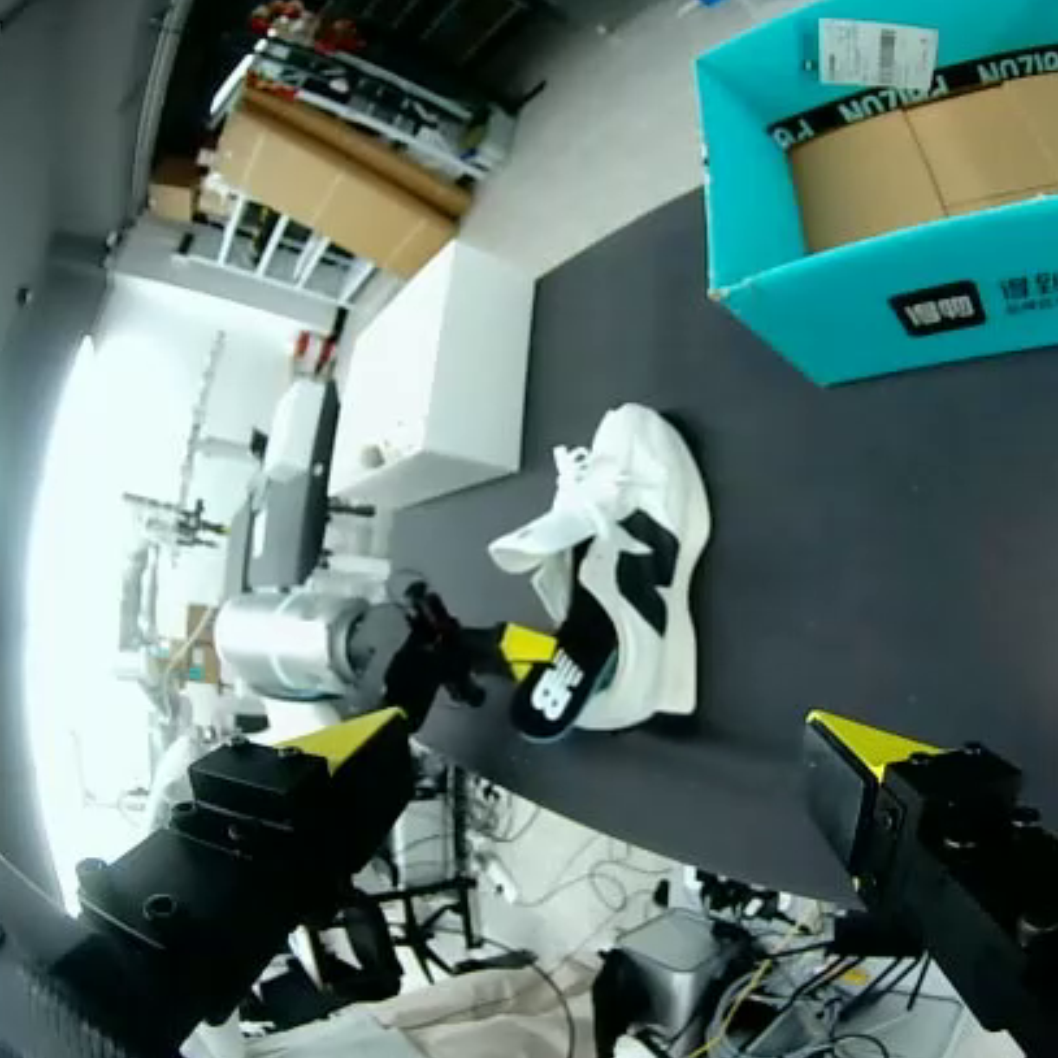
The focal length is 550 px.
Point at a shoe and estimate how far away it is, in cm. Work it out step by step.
Location: (609, 557)
Edge pixels: (589, 450), (626, 726)
Apparent size = sqrt((626 - 589)^2 + (726 - 450)^2) = 278 px
Physical size ≈ 23.8 cm
Depth = focal length * physical size / apparent size = 550 * 23.8 / 278 = 47.1 cm
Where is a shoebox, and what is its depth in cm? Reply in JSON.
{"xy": [983, 154], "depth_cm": 30.5}
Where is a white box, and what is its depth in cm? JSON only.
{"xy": [435, 370], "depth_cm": 61.5}
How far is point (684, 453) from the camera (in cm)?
48.4
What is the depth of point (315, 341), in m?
4.663
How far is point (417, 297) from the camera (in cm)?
74.7
